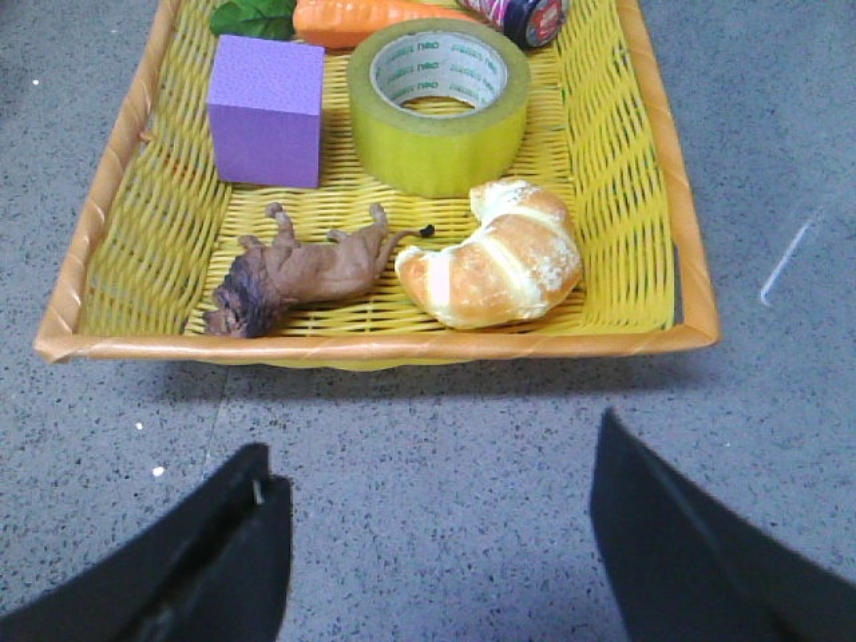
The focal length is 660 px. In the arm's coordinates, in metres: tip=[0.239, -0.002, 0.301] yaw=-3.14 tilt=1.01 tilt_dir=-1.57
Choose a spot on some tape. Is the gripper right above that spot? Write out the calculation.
Tape: pixel (425, 154)
Where the gripper would land: below the picture
Gap right in the picture ≈ -0.005 m
Gap up in the picture ≈ 0.249 m
Picture right, in the arm's axes = (cos(yaw), sin(yaw)) = (cos(-3.14), sin(-3.14)) = (-1.000, -0.002)
Picture up, in the arm's axes = (-sin(yaw), cos(yaw)) = (0.002, -1.000)
Move = gap right · picture right + gap up · picture up = -0.005 · (-1.000, -0.002) + 0.249 · (0.002, -1.000) = (0.005, -0.249) m
Target = tip + move = (0.239, -0.002) + (0.005, -0.249) = (0.244, -0.251) m
Distance to move = √(0.005² + (-0.249)²) = 0.249 m
Lined up (within 0.02 m)? 0.249 ≥ 0.02, so no
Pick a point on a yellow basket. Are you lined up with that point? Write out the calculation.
Yellow basket: pixel (153, 248)
Where the gripper would land: below the picture
Gap right in the picture ≈ -0.144 m
Gap up in the picture ≈ 0.183 m
Picture right, in the arm's axes = (cos(yaw), sin(yaw)) = (cos(-3.14), sin(-3.14)) = (-1.000, -0.002)
Picture up, in the arm's axes = (-sin(yaw), cos(yaw)) = (0.002, -1.000)
Move = gap right · picture right + gap up · picture up = -0.144 · (-1.000, -0.002) + 0.183 · (0.002, -1.000) = (0.144, -0.183) m
Target = tip + move = (0.239, -0.002) + (0.144, -0.183) = (0.383, -0.185) m
Distance to move = √(0.144² + (-0.183)²) = 0.233 m
Lined up (within 0.02 m)? 0.233 ≥ 0.02, so no
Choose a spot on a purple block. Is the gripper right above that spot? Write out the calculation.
Purple block: pixel (265, 87)
Where the gripper would land: below the picture
Gap right in the picture ≈ -0.092 m
Gap up in the picture ≈ 0.270 m
Picture right, in the arm's axes = (cos(yaw), sin(yaw)) = (cos(-3.14), sin(-3.14)) = (-1.000, -0.002)
Picture up, in the arm's axes = (-sin(yaw), cos(yaw)) = (0.002, -1.000)
Move = gap right · picture right + gap up · picture up = -0.092 · (-1.000, -0.002) + 0.270 · (0.002, -1.000) = (0.093, -0.270) m
Target = tip + move = (0.239, -0.002) + (0.093, -0.270) = (0.332, -0.272) m
Distance to move = √(0.093² + (-0.270)²) = 0.286 m
Lined up (within 0.02 m)? 0.286 ≥ 0.02, so no
